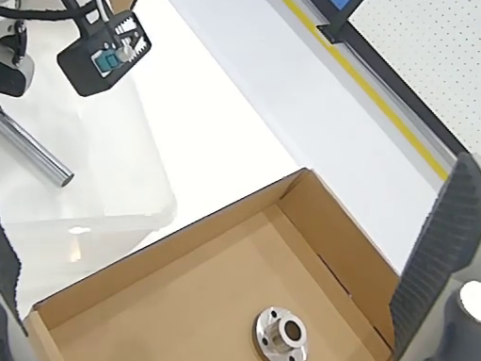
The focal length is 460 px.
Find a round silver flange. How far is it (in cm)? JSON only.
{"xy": [281, 336], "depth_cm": 37.3}
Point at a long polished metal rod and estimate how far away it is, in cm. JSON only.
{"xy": [47, 163], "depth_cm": 37.0}
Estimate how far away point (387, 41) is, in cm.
139.2
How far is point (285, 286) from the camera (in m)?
0.43
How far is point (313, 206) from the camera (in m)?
0.48
